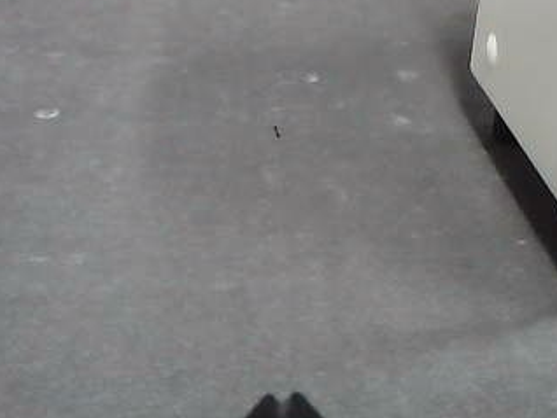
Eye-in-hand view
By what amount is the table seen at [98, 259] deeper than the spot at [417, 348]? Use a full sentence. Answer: Measured from the camera, the table seen at [98, 259] sits behind the spot at [417, 348] by 2.1 inches.
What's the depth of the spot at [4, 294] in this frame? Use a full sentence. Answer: Seen from the camera, the spot at [4, 294] lies at a depth of 13.4 inches.
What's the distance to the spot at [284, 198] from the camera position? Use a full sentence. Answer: The range from the camera to the spot at [284, 198] is 16.0 inches.
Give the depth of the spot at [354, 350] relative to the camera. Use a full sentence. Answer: From where the picture was taken, the spot at [354, 350] is about 12.2 inches away.
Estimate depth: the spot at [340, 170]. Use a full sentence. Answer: Along the camera's viewing axis, the spot at [340, 170] is 17.0 inches out.
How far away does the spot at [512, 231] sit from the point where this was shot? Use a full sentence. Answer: The z-distance from the camera to the spot at [512, 231] is 14.9 inches.
